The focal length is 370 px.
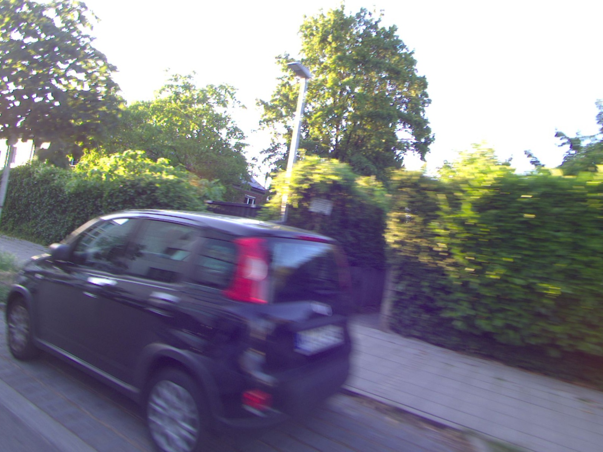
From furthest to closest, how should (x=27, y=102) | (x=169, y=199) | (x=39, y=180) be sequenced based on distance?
(x=39, y=180) > (x=169, y=199) > (x=27, y=102)

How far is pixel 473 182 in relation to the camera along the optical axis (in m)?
5.28

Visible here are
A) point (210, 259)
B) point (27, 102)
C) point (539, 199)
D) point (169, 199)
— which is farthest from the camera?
point (169, 199)

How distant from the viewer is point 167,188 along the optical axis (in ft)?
32.4

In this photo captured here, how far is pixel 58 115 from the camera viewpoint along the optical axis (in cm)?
612

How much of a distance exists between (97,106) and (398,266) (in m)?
5.28

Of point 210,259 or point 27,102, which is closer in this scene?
point 210,259

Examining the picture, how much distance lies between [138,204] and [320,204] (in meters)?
5.66

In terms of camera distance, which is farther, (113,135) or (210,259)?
(113,135)

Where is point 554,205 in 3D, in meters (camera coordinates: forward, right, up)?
(4.76, 3.36, 0.27)

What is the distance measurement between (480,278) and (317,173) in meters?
3.43

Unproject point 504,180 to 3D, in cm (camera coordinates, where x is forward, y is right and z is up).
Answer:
(515, 288, 62)

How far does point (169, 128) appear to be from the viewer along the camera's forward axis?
1672cm

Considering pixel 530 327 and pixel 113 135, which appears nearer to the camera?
pixel 530 327

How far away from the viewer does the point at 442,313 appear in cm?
567

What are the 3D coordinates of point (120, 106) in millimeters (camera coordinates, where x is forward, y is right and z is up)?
(6597, -3089, 1958)

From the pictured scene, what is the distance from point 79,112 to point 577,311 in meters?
7.52

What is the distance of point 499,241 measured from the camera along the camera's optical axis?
16.5ft

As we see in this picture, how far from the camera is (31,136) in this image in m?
6.68

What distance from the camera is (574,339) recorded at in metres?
4.58

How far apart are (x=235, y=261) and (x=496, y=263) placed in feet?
13.5

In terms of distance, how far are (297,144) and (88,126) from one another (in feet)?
12.0

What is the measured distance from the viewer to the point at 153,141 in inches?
631
